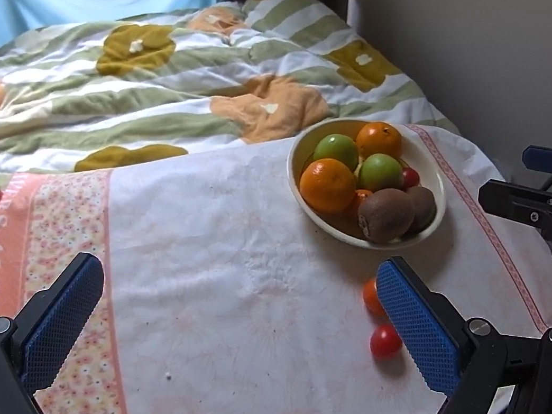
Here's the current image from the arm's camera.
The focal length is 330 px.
<question>Estimate the width of the tangerine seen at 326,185: is it above 10 cm?
(a) Yes (b) No</question>
<answer>(b)</answer>
<question>Someone wants to drag the tangerine to the bowl seen at 417,157. Do they drag it right or left in the picture?
(a) right (b) left</question>
<answer>(a)</answer>
<question>If the bowl seen at 417,157 is your reference, is the small red tomato seen at 385,343 up or down in this image?
(a) down (b) up</question>
<answer>(a)</answer>
<question>camera-relative depth of the small red tomato seen at 385,343 versus the bowl seen at 417,157: closer or farther?
(a) farther (b) closer</question>
<answer>(b)</answer>
